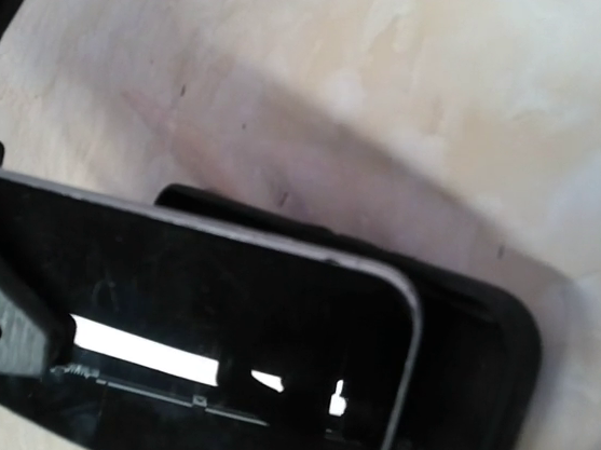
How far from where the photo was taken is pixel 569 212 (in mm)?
109

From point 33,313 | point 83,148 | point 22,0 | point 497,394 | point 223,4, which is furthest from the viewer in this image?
point 83,148

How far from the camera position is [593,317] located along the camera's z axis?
0.102 m

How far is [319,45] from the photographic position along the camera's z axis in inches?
6.71

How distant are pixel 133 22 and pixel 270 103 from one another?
0.459 feet

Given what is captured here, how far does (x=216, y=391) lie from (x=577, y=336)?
0.079 metres

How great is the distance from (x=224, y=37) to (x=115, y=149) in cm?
8.9

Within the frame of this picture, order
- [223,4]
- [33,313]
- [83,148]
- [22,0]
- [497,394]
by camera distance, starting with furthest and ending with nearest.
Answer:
1. [83,148]
2. [223,4]
3. [22,0]
4. [33,313]
5. [497,394]

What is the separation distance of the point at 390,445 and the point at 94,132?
0.241 metres

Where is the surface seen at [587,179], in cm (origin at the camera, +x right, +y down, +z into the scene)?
(6.0, -0.9, 10.7)

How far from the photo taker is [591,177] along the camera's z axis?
0.348ft

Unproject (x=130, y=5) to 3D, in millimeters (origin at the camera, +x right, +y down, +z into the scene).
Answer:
(-94, -122, 285)

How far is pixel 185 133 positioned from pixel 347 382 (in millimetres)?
140

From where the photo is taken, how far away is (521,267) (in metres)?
0.114

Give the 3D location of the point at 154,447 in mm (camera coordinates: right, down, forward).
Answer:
(-36, 55, 127)

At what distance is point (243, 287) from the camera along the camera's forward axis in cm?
11.7

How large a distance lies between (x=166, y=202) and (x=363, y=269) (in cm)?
11.4

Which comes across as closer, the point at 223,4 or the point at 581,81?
the point at 581,81

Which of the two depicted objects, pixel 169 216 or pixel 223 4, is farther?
pixel 223 4

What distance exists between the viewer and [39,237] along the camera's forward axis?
13.4 cm

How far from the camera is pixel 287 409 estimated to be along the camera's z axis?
11.6 cm

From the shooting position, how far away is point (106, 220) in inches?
5.02
